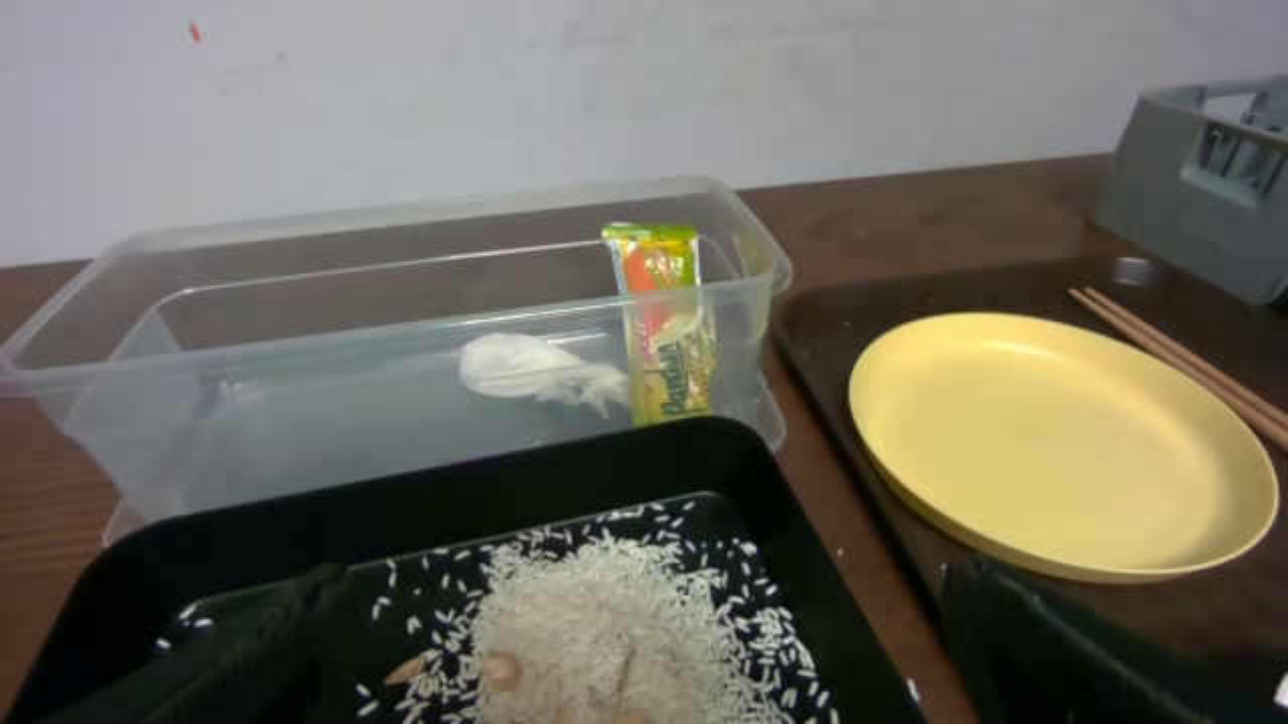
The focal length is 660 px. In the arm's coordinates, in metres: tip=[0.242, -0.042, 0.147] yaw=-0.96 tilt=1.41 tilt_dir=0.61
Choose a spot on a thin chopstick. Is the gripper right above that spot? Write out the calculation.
Thin chopstick: at (1258, 423)
Spot straight below the gripper: below the image
Gap right in the image ≈ 0.312 m
Gap up in the image ≈ 0.194 m
Image right, in the arm's axes = (cos(yaw), sin(yaw)) = (cos(-0.96), sin(-0.96)) = (0.574, -0.819)
Image up, in the arm's axes = (-sin(yaw), cos(yaw)) = (0.819, 0.574)
Move = gap right × image right + gap up × image up = 0.312 × (0.574, -0.819) + 0.194 × (0.819, 0.574) = (0.338, -0.144) m
Goal = tip + move = (0.242, -0.042) + (0.338, -0.144) = (0.580, -0.186) m
Length of the move = √(0.338² + (-0.144)²) = 0.367 m
Lined up (within 0.02 m)? 0.367 ≥ 0.02, so no
